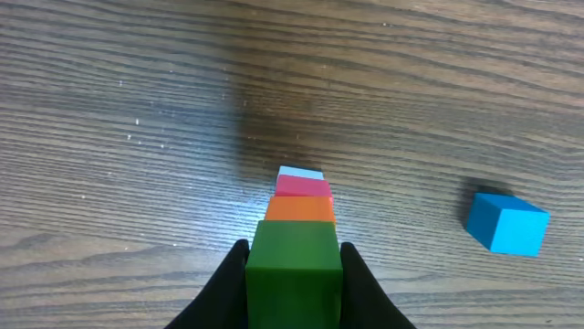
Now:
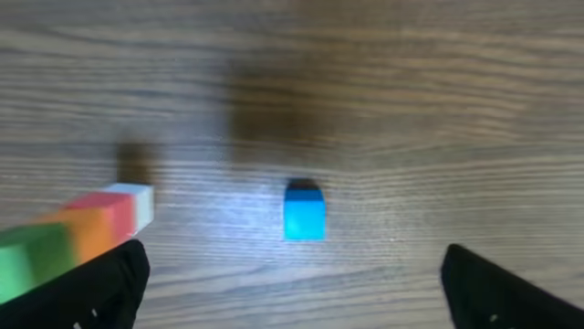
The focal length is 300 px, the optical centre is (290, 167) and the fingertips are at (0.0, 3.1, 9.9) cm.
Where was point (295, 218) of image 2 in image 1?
[510, 229]
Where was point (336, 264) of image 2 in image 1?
[511, 279]
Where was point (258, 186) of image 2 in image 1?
[445, 185]
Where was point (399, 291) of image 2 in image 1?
[572, 314]
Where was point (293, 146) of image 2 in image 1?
[496, 144]
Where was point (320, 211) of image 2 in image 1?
[543, 224]
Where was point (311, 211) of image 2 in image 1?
[531, 223]
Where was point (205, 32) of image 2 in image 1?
out of view
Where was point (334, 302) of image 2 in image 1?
[496, 320]
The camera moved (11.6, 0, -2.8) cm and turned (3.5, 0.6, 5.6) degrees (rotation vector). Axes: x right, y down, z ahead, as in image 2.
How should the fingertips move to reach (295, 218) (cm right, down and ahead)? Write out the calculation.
Match in image 1: (510, 229)
Lens distortion: small
With the camera's turn undone = (510, 229) rotated by (-3.5, -0.6, -5.6) degrees = (514, 226)
Disparity in x = 514 − 295 = 219 px
Pixels from centre = 514 − 290 = 224 px
Depth = (focal length × move right − pixels from centre × move ahead) ÷ disparity = (300 × 11.6 − 224 × (-2.8)) ÷ 219 = (3480 − (-627.2)) ÷ 219 = 4107.2 ÷ 219 = 18.8 cm
Right of the camera = (x − centre x) × depth ÷ focal length = (295 − 290) × 18.8 ÷ 300 = 0.3 cm
Down from the camera = (y − centre y) × depth ÷ focal length = (218 − 167) × 18.8 ÷ 300 = 3.2 cm
From the fingertips = (right, down, depth) − fingertips = (0.3, 3.2, 18.8) − (0.0, 3.1, 9.9) = (0.3, 0.1, 8.9) cm
Between the fingers? no
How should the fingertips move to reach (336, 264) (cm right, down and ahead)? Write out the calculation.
Match in image 1: (511, 279)
Lens distortion: small
With the camera's turn undone = (511, 279) rotated by (-3.5, -0.6, -5.6) degrees = (522, 277)
Disparity in x = 522 − 336 = 186 px
Pixels from centre = 522 − 290 = 232 px
Depth = (focal length × move right − pixels from centre × move ahead) ÷ disparity = (300 × 11.6 − 232 × (-2.8)) ÷ 186 = (3480 − (-649.6)) ÷ 186 = 4129.6 ÷ 186 = 22.2 cm
Right of the camera = (x − centre x) × depth ÷ focal length = (336 − 290) × 22.2 ÷ 300 = 3.4 cm
Down from the camera = (y − centre y) × depth ÷ focal length = (264 − 167) × 22.2 ÷ 300 = 7.2 cm
From the fingertips = (right, down, depth) − fingertips = (3.4, 7.2, 22.2) − (0.0, 3.1, 9.9) = (3.4, 4.1, 12.3) cm
Between the fingers? no
